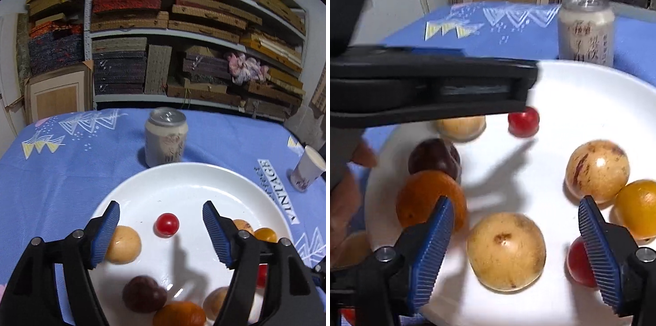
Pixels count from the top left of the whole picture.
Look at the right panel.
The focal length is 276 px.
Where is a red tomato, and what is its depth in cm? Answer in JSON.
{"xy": [523, 122], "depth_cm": 23.1}
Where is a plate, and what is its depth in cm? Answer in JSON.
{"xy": [650, 104], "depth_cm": 22.3}
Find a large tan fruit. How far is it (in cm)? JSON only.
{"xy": [506, 251], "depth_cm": 13.0}
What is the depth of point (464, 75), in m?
0.092
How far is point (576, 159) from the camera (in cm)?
17.7
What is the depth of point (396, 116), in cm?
7.9
